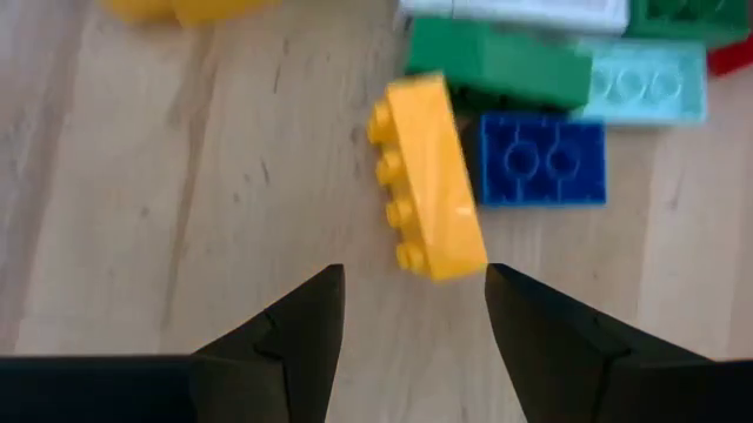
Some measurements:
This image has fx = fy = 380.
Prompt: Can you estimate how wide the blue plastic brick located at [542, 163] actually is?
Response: 3.2 cm

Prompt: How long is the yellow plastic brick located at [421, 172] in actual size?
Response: 6.3 cm

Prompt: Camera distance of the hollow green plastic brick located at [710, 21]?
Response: 14.8 cm

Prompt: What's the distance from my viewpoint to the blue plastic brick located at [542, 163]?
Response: 13.6 cm

